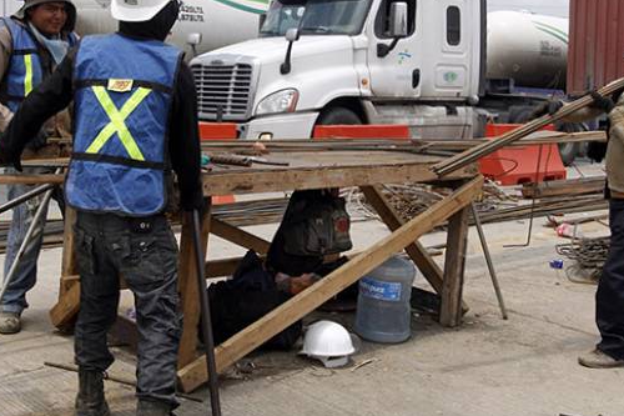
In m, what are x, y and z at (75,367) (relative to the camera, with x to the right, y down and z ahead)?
(-1.20, 0.81, 4.50)

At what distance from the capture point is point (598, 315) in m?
5.21

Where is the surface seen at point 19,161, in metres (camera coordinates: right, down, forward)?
(-1.31, -0.21, 3.98)

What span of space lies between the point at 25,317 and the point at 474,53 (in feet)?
34.3

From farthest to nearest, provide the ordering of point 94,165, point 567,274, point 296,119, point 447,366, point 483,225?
point 296,119, point 483,225, point 567,274, point 447,366, point 94,165

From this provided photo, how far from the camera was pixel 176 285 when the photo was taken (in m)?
3.87

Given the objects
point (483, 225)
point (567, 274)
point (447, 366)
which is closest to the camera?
point (447, 366)

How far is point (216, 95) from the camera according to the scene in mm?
12706

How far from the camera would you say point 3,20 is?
521 centimetres

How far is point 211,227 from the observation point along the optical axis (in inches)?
224

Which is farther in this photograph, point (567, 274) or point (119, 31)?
point (567, 274)

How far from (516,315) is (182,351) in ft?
8.99

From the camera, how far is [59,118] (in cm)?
540

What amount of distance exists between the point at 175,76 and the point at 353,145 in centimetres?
294

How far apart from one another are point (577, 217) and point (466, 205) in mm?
5420

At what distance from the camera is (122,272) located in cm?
375

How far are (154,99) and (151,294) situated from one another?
0.82 metres

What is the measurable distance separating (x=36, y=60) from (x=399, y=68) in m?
8.86

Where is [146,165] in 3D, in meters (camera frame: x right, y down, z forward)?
(-0.68, -0.18, 3.65)

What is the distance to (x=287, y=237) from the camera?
5.61 meters

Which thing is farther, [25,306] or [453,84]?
[453,84]

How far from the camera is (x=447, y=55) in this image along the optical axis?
46.2ft

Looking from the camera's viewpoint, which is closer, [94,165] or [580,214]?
[94,165]
